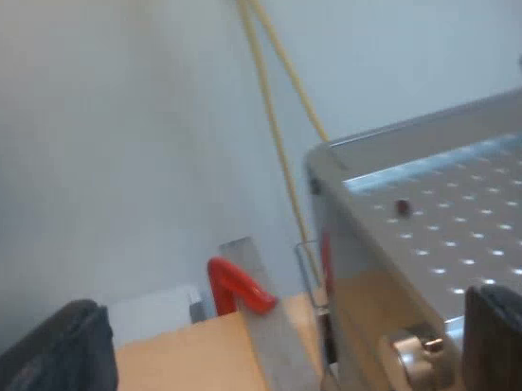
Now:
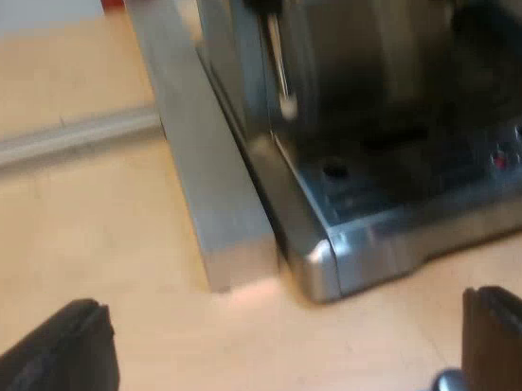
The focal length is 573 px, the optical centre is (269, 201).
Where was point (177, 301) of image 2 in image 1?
out of view
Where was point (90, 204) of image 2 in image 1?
out of view
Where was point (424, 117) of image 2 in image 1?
out of view
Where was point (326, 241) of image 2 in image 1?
out of view
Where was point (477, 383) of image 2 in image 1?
on the gripper
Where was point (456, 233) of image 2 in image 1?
out of view
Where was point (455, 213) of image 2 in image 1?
out of view
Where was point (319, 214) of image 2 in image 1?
out of view
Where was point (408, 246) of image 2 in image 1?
out of view
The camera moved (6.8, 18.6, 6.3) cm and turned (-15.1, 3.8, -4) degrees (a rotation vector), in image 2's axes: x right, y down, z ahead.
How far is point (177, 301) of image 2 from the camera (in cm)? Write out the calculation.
Same point in image 1: out of view, so can't triangulate
Estimated depth ~ 41.8 cm
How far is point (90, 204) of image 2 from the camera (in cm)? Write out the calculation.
Same point in image 1: out of view, so can't triangulate
Estimated depth ~ 49.4 cm
